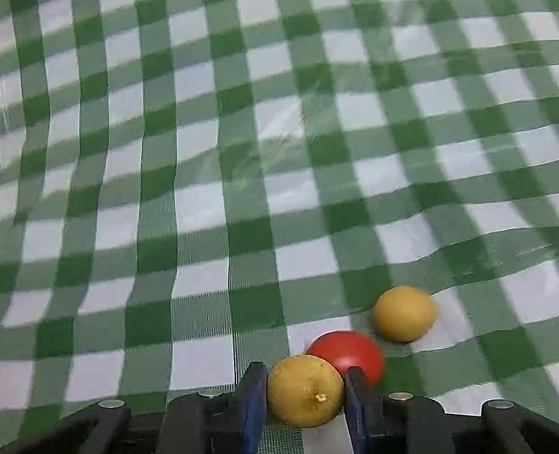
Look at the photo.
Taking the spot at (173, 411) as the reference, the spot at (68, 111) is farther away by 278 mm.
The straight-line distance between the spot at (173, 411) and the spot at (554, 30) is 408 mm.
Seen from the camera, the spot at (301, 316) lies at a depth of 229 mm.
